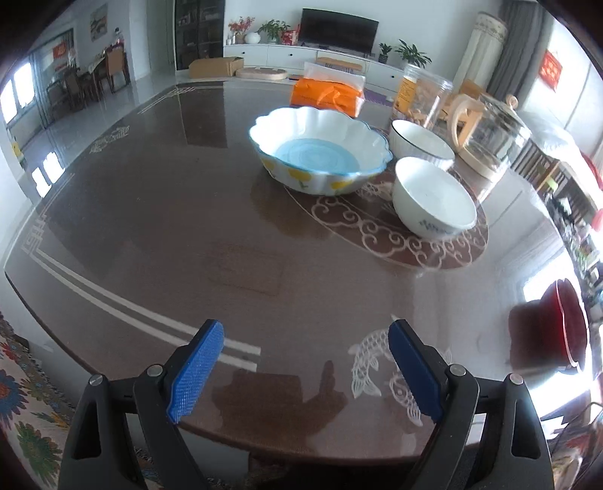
[request] Which sits in front relative to the camera, the surface at x=383, y=376 or the surface at x=444, y=101? Return JSON.
[reply] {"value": "surface at x=383, y=376"}
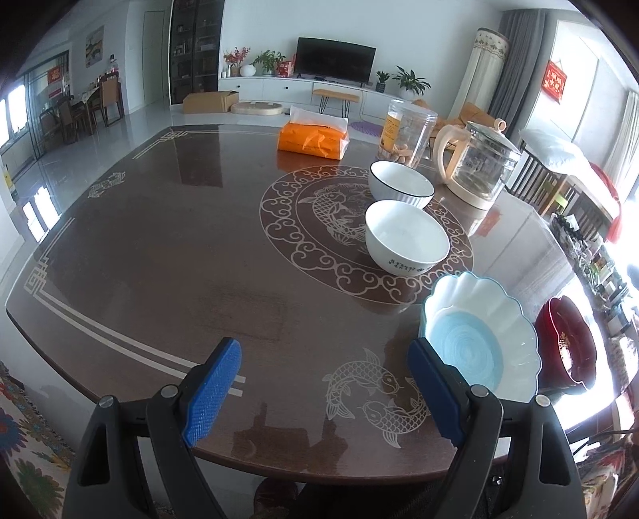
[request] Which sits in front relative to the camera, the surface at x=417, y=94 or the surface at x=451, y=425? Return JSON.
[reply] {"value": "surface at x=451, y=425"}
